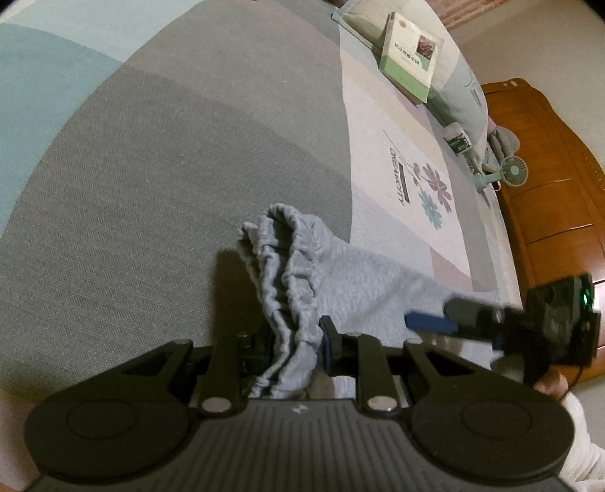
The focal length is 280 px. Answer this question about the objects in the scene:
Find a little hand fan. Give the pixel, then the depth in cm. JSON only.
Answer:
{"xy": [511, 172], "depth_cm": 70.0}

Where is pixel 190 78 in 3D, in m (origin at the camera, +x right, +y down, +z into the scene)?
(-0.089, -0.144, 0.185)

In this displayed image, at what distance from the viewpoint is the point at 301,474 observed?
41 millimetres

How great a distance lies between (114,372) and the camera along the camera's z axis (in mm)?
64

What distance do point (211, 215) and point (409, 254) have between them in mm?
234

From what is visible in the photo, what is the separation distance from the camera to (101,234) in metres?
0.120

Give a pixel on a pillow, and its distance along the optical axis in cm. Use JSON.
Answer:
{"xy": [458, 91], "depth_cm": 65.6}

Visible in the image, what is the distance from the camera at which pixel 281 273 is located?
11.4 centimetres

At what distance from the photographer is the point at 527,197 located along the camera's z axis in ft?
3.211

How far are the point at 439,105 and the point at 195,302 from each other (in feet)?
2.837

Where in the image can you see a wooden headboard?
(548, 182)

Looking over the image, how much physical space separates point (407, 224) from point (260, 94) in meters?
0.229

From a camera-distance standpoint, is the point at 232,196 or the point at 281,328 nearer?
the point at 281,328

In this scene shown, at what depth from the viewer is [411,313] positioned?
0.261 m

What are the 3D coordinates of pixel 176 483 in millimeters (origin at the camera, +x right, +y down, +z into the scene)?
(-23, 42, 35)

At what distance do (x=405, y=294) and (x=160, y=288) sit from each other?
0.224m

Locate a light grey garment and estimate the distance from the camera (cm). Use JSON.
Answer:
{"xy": [340, 280], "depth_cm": 20.2}

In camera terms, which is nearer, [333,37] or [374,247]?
[374,247]

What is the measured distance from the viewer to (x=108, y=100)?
13.5 centimetres

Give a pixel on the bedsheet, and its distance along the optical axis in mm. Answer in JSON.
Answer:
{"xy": [170, 170], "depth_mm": 156}

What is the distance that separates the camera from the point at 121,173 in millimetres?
134

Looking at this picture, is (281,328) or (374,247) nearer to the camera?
(281,328)

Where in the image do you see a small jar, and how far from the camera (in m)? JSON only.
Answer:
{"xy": [458, 138], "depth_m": 0.664}
